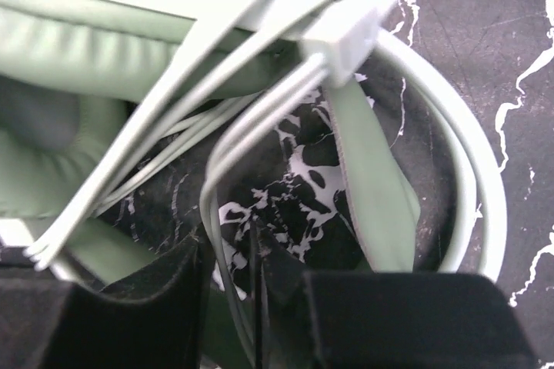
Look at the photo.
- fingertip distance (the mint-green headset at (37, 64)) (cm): 9.8
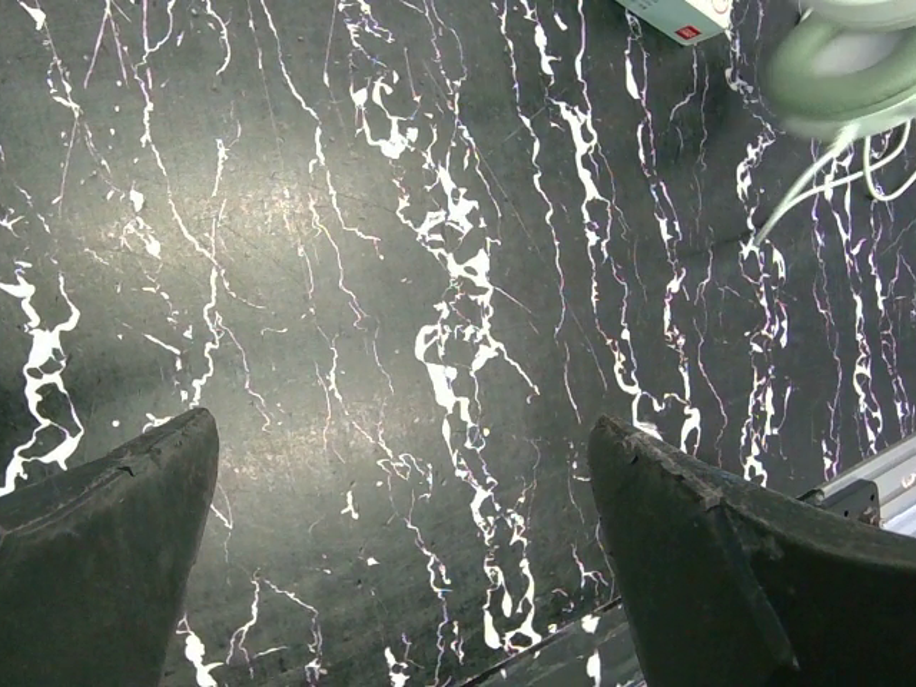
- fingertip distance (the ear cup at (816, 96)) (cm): 39.1
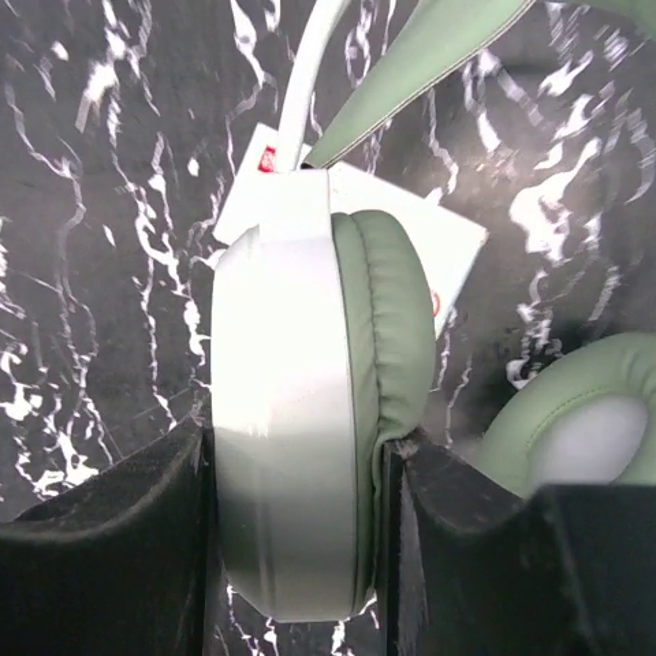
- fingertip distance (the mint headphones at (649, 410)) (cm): 11.7
